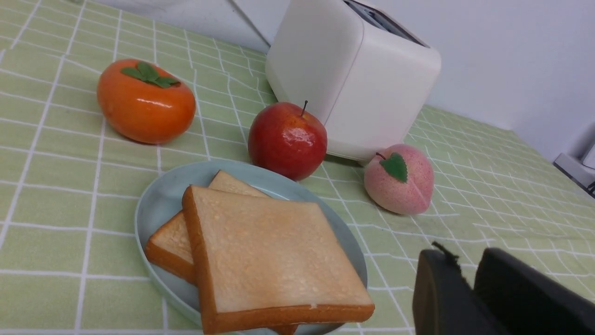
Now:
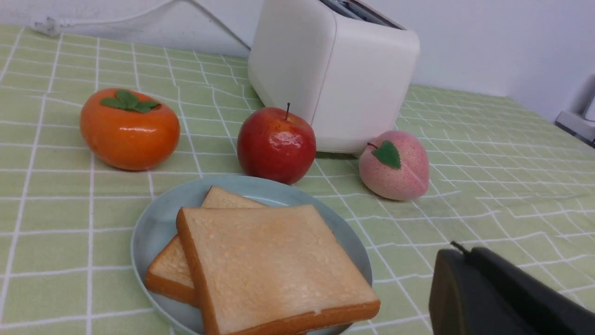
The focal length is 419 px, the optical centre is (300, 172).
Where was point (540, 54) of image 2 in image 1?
[549, 96]
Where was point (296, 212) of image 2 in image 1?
[301, 207]
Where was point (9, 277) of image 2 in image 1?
[8, 224]
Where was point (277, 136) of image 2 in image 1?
[291, 131]
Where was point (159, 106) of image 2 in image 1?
[178, 84]
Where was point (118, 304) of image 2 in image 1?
[114, 269]
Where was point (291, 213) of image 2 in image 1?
[296, 207]
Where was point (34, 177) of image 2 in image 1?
[44, 133]
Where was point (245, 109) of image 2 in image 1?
[258, 101]
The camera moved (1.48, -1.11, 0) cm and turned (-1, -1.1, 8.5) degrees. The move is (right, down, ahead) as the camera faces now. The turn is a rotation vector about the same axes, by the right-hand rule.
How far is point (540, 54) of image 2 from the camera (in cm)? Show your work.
Same point in image 1: (549, 96)
Lens distortion: small
Without the rotation = (549, 96) rotated by (1, 1.1, -8.5) degrees = (546, 50)
Disparity in x = 546 - 540 = 6 px, too small to triangulate
Estimated depth ≈ 105.5 cm
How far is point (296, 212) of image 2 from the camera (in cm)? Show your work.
Same point in image 1: (301, 207)
Lens distortion: small
Without the rotation = (301, 207) rotated by (1, 1.1, -8.5) degrees = (314, 199)
Disparity in x = 314 - 296 = 18 px
Pixels from centre = 314 - 300 = 14 px
Depth = (focal length * move right - pixels from centre * move ahead) / disparity = (419 * 1.48 - 14 * 0) / 18 = (620.12 - 0) / 18 = 620.12 / 18 = 34.5 cm
